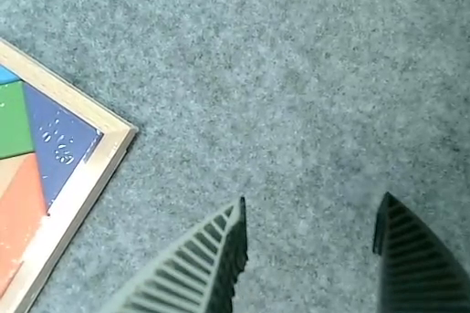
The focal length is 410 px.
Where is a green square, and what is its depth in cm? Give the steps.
Position in the image: (15, 130)
Opposite edges: (16, 82), (16, 154)
Apparent size = 154 - 82 = 72 px
Real size ≈ 3.3 cm
Depth = focal length * real size / apparent size = 410 * 3.3 / 72 = 18.8 cm
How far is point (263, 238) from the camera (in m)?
0.190
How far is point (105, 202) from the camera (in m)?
0.196
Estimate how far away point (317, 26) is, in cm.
19.0
